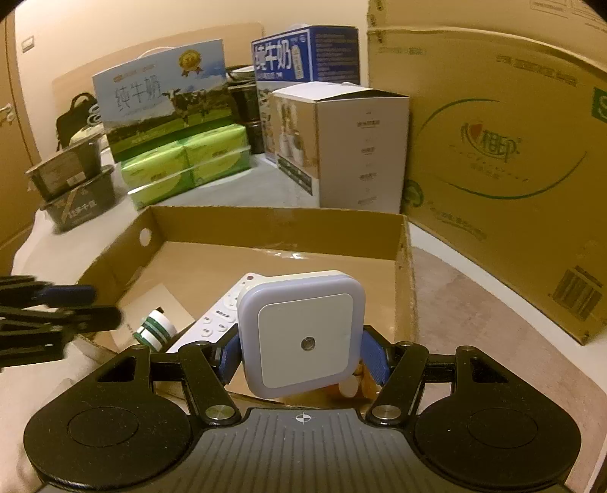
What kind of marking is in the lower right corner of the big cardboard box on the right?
There is a black barcode printed there.
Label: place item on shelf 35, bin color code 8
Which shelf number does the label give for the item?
The label says the item goes on shelf 35.
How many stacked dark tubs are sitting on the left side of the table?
There are two stacked tubs on the left side of the table.
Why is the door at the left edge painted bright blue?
It isn't blue; the door is brown.
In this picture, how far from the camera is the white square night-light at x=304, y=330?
Close to 117 mm.
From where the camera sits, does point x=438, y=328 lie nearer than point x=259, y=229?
Yes
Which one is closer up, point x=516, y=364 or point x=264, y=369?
It looks like point x=264, y=369 is nearer.
